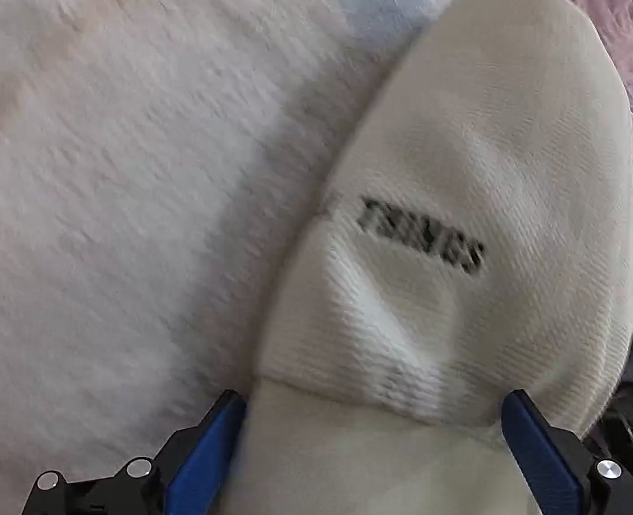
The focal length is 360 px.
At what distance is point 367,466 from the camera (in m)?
0.093

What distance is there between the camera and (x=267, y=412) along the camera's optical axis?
96mm

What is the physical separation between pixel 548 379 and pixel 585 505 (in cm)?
5.3

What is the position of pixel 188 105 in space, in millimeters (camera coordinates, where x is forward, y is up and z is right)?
(101, 49, -42)

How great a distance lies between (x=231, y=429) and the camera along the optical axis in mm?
95

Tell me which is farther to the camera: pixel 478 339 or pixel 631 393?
pixel 631 393

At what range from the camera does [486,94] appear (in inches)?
3.98

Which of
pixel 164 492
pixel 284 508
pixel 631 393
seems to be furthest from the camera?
pixel 631 393

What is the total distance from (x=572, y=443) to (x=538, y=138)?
0.098 m

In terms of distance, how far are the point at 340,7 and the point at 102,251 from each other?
0.135 meters

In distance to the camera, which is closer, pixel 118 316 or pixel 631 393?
pixel 118 316

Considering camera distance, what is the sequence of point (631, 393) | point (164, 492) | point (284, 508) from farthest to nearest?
point (631, 393) > point (284, 508) > point (164, 492)

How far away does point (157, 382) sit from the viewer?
97mm

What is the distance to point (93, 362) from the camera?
86 millimetres

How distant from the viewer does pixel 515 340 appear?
3.72 inches

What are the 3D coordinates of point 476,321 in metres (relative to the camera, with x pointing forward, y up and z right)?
(0.097, -0.019, 0.047)

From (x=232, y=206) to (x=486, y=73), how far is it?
98 millimetres

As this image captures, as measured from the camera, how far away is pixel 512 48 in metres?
0.100

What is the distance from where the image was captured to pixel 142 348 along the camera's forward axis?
3.75 inches

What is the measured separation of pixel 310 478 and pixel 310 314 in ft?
0.164

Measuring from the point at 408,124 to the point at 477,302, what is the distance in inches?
2.35

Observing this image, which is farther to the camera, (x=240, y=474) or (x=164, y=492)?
(x=240, y=474)

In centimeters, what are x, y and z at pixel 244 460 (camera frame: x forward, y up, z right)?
(9.4, -6.0, -2.4)
